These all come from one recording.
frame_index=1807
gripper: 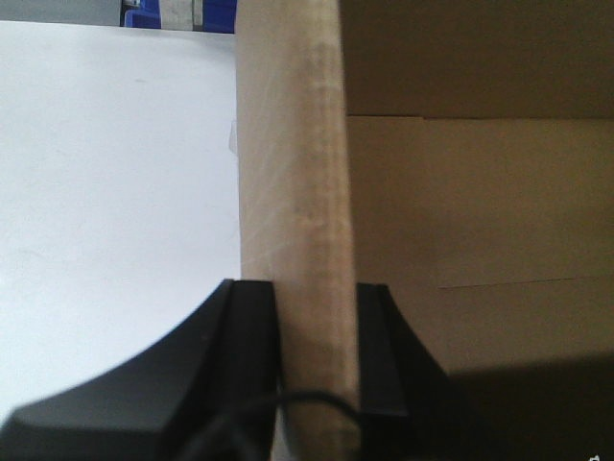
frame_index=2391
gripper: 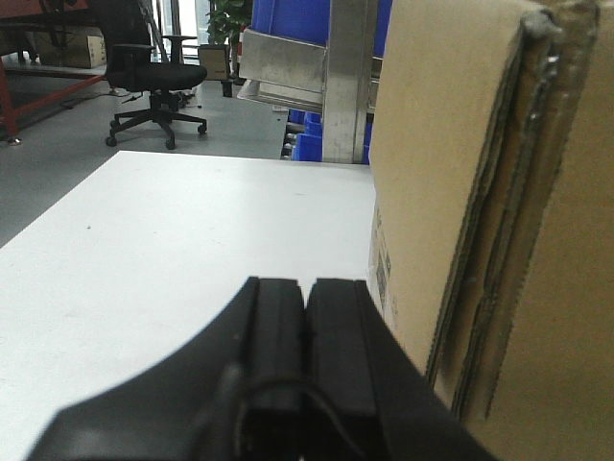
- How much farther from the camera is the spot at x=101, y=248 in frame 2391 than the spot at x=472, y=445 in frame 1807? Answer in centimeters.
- 42.4 cm
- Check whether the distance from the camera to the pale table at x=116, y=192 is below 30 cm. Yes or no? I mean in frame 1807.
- no
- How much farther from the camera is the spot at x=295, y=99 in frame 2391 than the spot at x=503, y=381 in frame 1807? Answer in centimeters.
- 41.9 cm
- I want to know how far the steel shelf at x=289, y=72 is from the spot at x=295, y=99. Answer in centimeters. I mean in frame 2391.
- 5.0 cm
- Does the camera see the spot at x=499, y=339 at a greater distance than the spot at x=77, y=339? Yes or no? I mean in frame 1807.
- no
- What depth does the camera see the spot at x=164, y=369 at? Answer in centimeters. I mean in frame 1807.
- 7.1 cm
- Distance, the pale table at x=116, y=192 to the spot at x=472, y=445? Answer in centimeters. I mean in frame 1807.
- 51.7 cm
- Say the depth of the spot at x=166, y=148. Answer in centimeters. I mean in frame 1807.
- 56.6 cm
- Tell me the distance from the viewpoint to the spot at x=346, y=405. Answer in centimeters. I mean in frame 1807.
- 7.3 cm
